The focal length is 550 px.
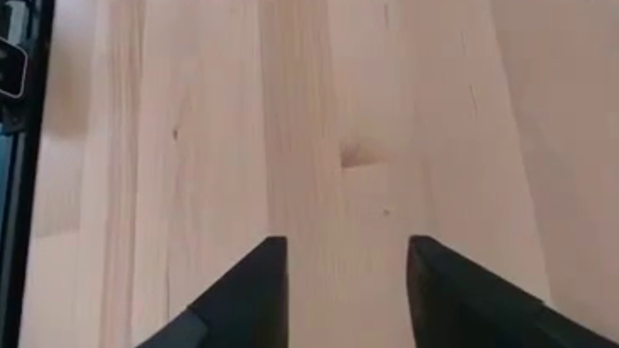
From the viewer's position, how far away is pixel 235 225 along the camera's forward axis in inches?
12.78

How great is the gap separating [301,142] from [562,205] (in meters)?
0.143

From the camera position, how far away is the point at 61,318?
0.354 meters

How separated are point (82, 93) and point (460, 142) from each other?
275mm

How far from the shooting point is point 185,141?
355 millimetres

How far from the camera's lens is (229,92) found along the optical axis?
1.155 ft

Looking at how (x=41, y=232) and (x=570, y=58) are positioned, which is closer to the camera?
(x=570, y=58)

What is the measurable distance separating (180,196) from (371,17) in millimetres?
160

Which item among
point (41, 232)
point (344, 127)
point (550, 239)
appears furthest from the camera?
point (41, 232)

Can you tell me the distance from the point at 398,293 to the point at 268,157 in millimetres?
111

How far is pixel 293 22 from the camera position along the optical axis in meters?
0.347

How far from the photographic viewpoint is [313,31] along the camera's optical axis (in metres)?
0.340

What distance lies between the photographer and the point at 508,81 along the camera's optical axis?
0.941 ft

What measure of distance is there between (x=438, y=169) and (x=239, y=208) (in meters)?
0.118

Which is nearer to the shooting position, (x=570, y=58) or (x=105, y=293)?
(x=570, y=58)

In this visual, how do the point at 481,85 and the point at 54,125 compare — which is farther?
the point at 54,125

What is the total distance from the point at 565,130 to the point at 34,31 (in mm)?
394

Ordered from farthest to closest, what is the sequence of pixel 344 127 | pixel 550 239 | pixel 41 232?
1. pixel 41 232
2. pixel 344 127
3. pixel 550 239

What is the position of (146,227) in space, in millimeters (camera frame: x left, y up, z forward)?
(103, -34, 348)

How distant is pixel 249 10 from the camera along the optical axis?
363mm

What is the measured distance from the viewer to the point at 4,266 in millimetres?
381

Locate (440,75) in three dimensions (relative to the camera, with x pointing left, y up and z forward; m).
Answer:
(-0.072, 0.054, 0.302)

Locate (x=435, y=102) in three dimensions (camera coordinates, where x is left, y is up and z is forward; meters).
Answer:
(-0.068, 0.039, 0.299)
